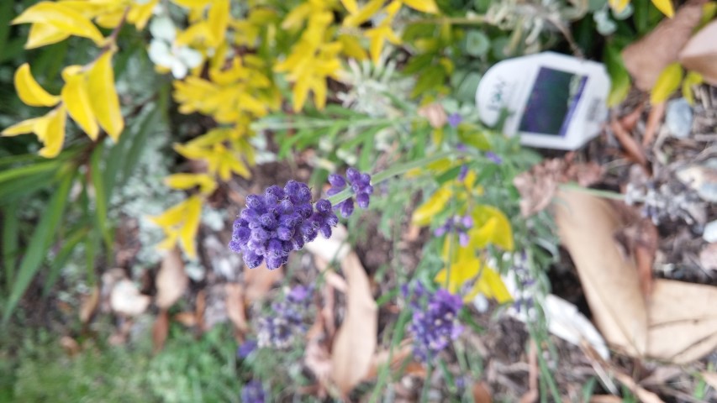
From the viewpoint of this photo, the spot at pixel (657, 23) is 0.419 metres away.
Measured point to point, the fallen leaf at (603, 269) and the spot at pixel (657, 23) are 0.136 metres apart.
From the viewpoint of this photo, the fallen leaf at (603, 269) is 0.453 metres away.
